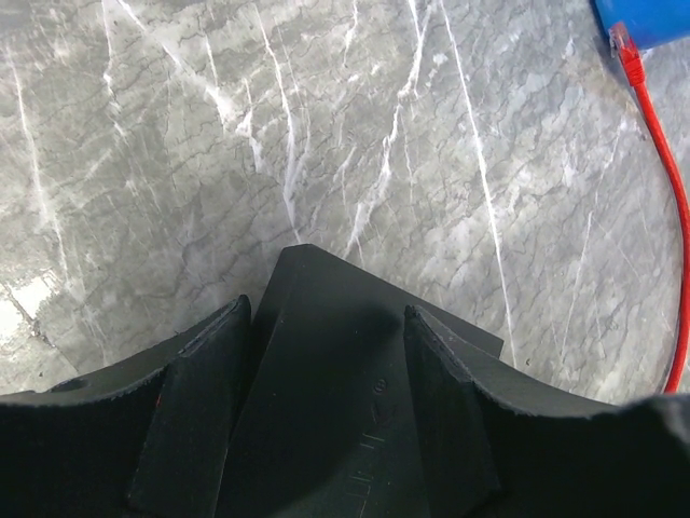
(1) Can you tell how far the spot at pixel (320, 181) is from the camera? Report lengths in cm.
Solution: approx. 17.1 centimeters
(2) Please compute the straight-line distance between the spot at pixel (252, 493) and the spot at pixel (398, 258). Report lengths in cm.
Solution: approx. 10.7 centimeters
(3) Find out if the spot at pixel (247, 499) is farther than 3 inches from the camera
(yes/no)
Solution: yes
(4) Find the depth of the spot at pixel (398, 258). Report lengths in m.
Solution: approx. 0.187 meters
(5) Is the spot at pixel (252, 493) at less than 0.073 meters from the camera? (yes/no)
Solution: no
